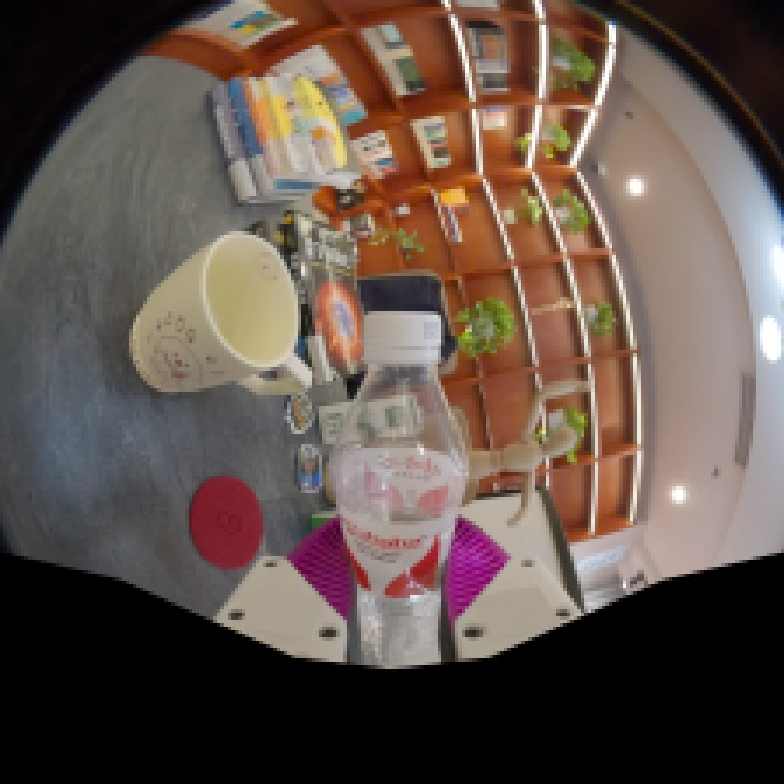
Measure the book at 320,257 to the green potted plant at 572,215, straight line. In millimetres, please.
2293 mm.
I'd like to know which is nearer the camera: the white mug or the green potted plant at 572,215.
The white mug.
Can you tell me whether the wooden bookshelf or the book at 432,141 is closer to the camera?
The book.
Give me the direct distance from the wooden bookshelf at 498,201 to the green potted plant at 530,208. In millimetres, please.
318 mm.
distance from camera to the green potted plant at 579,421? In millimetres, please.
1884 mm.
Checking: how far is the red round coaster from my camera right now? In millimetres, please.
220 mm.
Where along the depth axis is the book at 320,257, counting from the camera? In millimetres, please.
383 mm.
